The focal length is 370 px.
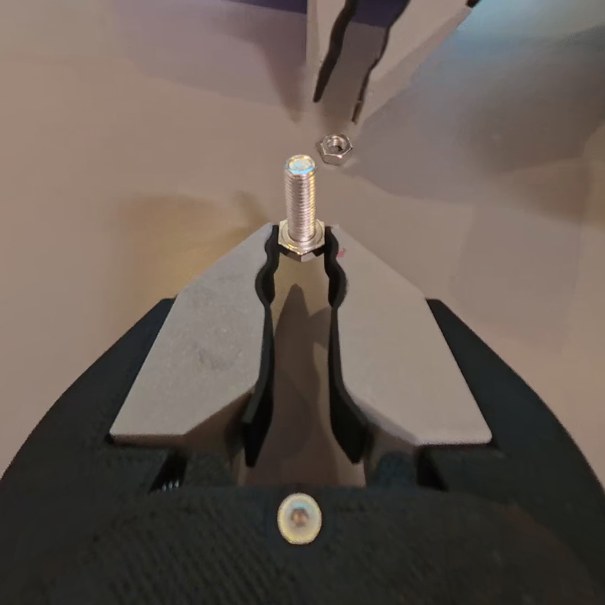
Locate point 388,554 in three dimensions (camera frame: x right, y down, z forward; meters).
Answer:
(0.011, 0.031, 0.051)

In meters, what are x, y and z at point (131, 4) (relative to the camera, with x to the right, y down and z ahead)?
(-0.127, -0.222, 0.249)

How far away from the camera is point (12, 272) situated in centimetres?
17.9

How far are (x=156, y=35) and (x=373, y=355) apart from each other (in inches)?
10.98

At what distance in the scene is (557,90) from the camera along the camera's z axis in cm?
22.1

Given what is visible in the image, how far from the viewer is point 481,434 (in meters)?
0.067

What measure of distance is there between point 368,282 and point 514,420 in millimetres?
46

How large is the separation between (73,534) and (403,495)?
4.7cm

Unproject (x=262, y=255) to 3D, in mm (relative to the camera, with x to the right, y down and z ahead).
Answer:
(-12, -15, 111)

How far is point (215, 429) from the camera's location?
0.227 feet

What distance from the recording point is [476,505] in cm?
5.7

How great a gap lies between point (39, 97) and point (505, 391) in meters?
0.290

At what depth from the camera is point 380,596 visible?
0.047 metres

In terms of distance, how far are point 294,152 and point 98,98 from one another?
0.428ft

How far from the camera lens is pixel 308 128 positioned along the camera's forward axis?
211mm

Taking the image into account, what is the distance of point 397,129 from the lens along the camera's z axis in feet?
0.690

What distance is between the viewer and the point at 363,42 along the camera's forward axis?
9.27 inches
